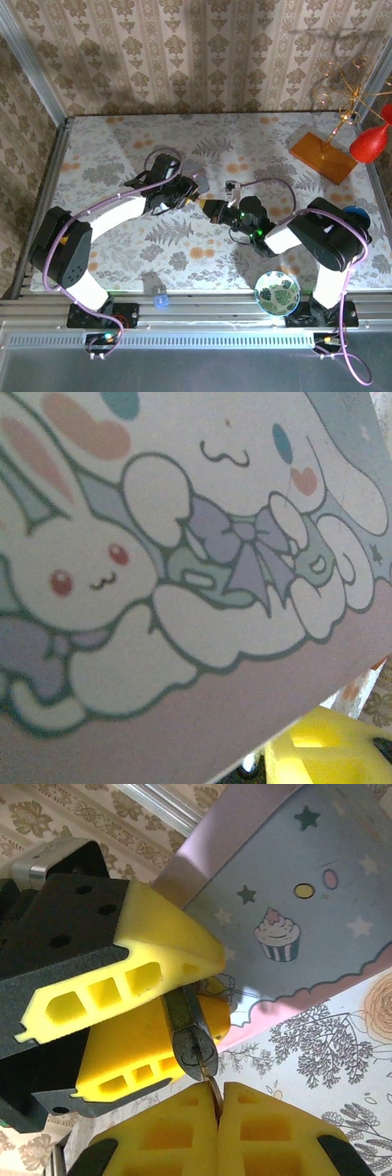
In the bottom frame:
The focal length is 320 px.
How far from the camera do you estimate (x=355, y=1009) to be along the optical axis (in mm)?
175

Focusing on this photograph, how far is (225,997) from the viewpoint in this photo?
0.441 ft

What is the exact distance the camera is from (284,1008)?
0.397 ft

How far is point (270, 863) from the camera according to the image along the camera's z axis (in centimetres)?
9.7

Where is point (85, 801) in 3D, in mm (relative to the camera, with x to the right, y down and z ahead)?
(-222, -358, 646)

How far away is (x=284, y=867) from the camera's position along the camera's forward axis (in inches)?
3.80

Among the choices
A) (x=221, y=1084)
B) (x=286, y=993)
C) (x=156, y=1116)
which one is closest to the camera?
(x=156, y=1116)

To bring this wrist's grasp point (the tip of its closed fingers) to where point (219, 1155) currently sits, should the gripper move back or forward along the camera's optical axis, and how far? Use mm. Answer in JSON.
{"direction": "back", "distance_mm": 34}

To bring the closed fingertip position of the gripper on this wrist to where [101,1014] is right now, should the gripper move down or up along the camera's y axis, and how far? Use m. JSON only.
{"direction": "up", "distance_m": 0.025}

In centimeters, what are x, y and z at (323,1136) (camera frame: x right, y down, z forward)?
(2.5, 3.1, 6.2)

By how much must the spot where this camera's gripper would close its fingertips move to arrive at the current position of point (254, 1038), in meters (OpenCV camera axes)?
(0.039, 0.010, 0.148)

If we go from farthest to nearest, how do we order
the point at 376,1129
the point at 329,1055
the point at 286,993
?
the point at 329,1055 → the point at 376,1129 → the point at 286,993

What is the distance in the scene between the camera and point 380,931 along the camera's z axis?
93mm

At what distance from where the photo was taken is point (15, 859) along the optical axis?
154mm

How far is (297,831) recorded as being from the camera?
0.09 meters

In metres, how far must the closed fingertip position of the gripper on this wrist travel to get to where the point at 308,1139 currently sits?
0.04

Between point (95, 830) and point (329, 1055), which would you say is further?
point (95, 830)

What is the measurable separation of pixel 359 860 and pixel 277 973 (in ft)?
0.15

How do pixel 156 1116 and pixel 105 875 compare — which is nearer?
pixel 156 1116

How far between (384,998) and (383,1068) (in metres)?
0.04

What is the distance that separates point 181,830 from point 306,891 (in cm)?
70.7

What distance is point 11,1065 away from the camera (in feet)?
0.37

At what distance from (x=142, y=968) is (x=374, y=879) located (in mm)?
74

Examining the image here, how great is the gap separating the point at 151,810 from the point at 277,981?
70.3 cm

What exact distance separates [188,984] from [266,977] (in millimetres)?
33

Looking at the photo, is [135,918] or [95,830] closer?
[135,918]

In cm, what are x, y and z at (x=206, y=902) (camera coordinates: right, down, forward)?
(0.4, -2.8, 11.5)
